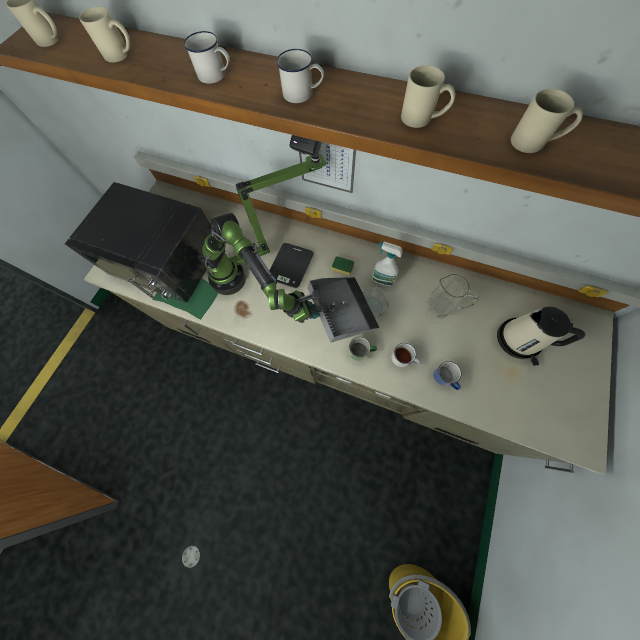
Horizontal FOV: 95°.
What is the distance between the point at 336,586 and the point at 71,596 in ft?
5.171

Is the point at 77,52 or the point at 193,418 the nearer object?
the point at 77,52

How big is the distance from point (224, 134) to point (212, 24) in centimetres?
37.8

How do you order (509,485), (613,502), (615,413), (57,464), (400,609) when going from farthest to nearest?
(57,464)
(509,485)
(400,609)
(615,413)
(613,502)

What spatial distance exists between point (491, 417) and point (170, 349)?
7.045 ft

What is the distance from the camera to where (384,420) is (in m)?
2.015

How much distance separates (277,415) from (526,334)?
1.562 metres

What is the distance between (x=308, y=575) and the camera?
5.668ft

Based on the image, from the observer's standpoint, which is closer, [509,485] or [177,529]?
[509,485]

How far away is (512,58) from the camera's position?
686 millimetres

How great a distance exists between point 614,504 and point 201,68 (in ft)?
6.426

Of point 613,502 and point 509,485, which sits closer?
point 613,502

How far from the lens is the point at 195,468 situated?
195.7 centimetres

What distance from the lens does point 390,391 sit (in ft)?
3.967

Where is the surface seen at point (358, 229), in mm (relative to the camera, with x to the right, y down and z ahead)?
(187, -439, 1419)

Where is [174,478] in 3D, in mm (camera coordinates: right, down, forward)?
(-965, 1052, 1941)

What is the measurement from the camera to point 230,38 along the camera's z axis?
87.2 cm

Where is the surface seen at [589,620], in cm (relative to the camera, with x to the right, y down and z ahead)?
(93.2, 104.0, 101.2)

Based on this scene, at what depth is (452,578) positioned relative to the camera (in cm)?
169.5

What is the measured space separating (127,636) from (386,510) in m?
1.636

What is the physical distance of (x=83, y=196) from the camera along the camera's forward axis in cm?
202.4

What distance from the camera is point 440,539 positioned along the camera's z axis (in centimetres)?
176.3

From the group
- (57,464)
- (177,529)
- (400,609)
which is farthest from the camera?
(57,464)
